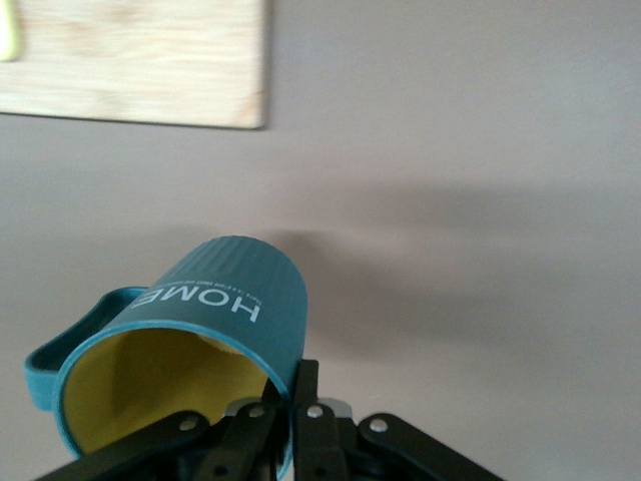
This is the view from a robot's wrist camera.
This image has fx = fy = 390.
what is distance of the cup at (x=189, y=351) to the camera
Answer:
That's 20.5 centimetres.
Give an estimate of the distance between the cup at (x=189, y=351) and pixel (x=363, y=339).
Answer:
Just about 13.8 centimetres.
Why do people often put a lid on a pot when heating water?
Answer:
A lid keeps the heat in, so the water boils sooner.
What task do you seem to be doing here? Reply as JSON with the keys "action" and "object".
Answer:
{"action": "gripping by the rim", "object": "blue mug with a yellow inside"}
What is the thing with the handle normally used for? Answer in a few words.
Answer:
Drinking hot or cold beverages
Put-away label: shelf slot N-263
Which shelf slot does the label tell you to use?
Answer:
Slot N-263
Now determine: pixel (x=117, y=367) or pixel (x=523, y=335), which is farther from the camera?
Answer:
That's pixel (x=523, y=335).
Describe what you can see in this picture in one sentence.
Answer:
A black gripper holds the rim of a tipped blue mug with a yellow inside above a plain pale surface, with part of a light wooden board at the top left.
